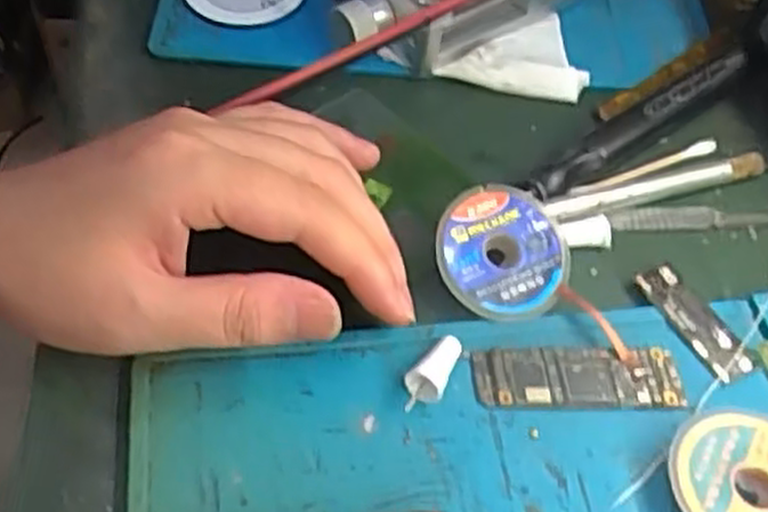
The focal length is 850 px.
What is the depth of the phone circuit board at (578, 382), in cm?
26.8
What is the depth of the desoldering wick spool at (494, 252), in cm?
29.3
